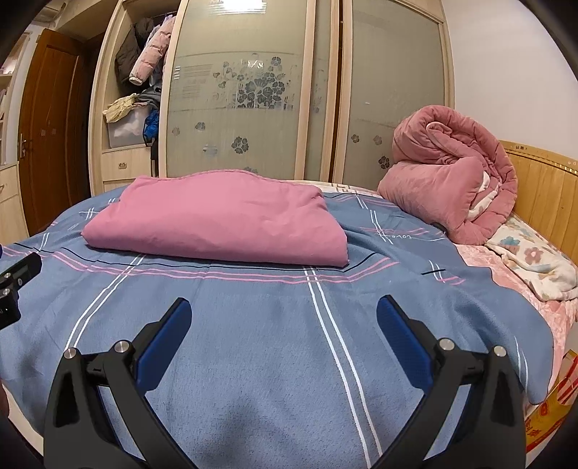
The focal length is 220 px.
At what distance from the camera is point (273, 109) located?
103.5cm

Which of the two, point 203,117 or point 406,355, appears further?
point 203,117

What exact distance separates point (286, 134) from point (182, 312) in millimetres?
1147

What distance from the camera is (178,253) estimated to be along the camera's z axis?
0.352 m

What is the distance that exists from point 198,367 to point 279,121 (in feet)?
3.763

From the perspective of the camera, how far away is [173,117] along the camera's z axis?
3.233 feet

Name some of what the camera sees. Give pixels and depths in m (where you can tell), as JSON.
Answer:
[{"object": "rolled pink quilted comforter", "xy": [452, 180], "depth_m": 0.598}, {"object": "garment", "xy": [220, 217], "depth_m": 0.370}, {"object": "wooden headboard", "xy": [542, 180]}]

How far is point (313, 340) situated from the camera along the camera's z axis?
22.7 centimetres

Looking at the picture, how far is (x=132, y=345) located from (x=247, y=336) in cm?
17.8

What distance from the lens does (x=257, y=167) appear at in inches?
45.39

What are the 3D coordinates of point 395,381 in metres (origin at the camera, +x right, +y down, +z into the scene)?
(0.113, 0.150, 0.172)

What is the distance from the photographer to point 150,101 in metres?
0.974

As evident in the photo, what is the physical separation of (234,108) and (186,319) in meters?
1.174

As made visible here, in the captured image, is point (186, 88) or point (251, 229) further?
point (186, 88)

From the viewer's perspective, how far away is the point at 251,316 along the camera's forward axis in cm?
25.8

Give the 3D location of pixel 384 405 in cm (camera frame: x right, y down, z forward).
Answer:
(9.3, 16.2, 14.9)

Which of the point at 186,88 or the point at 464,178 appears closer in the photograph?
the point at 464,178

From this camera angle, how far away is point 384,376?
0.178m
